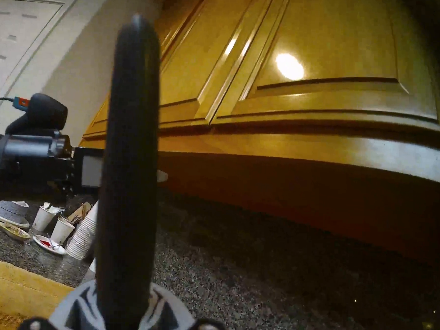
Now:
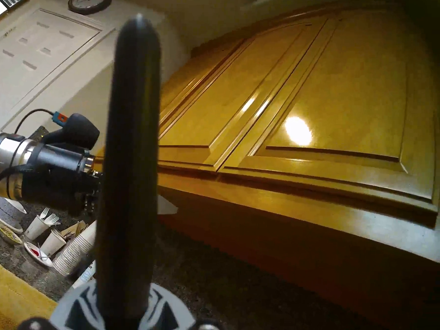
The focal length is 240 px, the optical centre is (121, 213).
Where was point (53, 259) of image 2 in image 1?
[66, 246]
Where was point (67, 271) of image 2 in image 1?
[81, 254]
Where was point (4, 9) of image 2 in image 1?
out of view
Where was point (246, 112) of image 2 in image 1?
[229, 55]
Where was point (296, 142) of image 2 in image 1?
[287, 77]
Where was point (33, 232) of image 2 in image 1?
[40, 224]
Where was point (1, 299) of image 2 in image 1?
[17, 298]
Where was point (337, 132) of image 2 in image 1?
[328, 59]
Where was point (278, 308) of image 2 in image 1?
[297, 255]
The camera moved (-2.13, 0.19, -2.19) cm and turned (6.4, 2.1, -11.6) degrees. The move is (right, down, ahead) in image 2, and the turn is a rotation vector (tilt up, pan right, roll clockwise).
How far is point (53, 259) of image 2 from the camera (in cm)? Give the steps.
Match in image 1: (66, 246)
Lens distortion: small
Without the rotation = (66, 246) rotated by (-6.4, -2.1, 11.6) degrees = (47, 261)
Shift in x = 47 − 53 = -6 px, too small to triangulate
Depth ≈ 108.0 cm
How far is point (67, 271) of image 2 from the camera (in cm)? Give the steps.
Match in image 1: (81, 254)
Lens distortion: small
Without the rotation = (81, 254) rotated by (-6.4, -2.1, 11.6) degrees = (60, 272)
Shift in x = 60 − 67 = -7 px, too small to triangulate
Depth ≈ 106.0 cm
